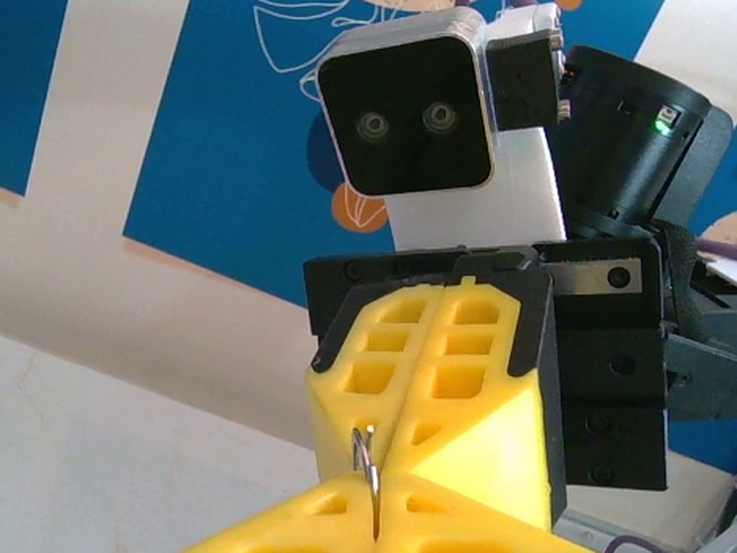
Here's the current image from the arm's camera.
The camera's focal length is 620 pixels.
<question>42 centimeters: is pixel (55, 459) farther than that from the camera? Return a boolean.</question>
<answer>true</answer>
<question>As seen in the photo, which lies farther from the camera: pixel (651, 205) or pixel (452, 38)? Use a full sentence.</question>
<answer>Of pixel (651, 205) and pixel (452, 38), the one sitting further away is pixel (651, 205).</answer>
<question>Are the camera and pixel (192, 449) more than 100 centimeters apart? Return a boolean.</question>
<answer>false</answer>
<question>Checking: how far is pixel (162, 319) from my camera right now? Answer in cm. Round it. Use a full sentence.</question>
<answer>Judging by eye, pixel (162, 319) is 70 centimeters from the camera.</answer>
